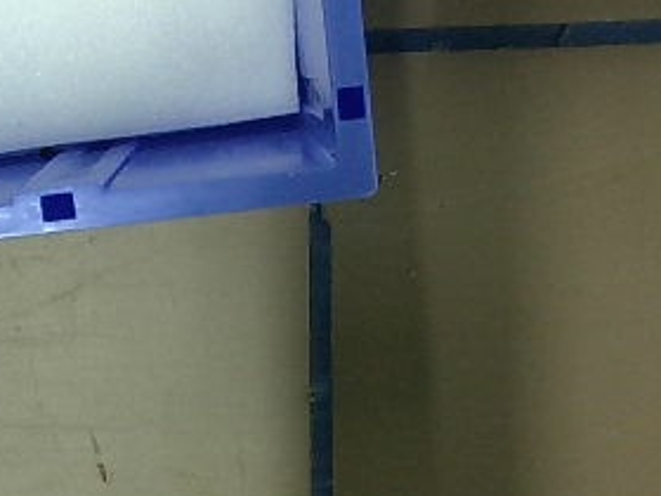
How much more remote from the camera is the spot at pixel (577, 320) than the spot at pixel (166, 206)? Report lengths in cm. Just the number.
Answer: 16.7
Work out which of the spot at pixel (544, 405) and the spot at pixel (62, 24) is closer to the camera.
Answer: spot at pixel (62, 24)
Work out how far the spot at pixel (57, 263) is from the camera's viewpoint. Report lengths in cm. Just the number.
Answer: 48.1
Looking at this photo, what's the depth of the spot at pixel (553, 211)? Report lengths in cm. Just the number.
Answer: 49.6
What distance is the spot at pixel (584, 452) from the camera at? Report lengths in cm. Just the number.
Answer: 52.0
